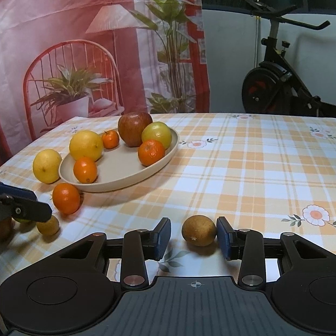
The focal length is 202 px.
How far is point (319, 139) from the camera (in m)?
0.315
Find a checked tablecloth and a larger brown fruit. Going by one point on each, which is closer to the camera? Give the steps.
Checked tablecloth: at (270, 174), depth ≈ 24.3 cm
Larger brown fruit: at (199, 230), depth ≈ 15.0 cm
Comparison: 15.0 < 24.3
Closer to the camera: larger brown fruit
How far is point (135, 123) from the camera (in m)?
0.303
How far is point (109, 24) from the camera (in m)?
0.591
